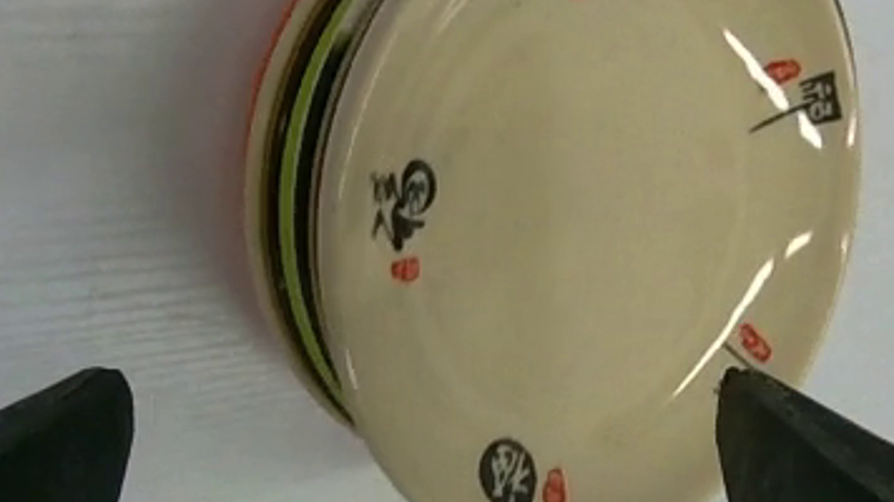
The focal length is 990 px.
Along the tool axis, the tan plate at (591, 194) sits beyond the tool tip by 3 inches.
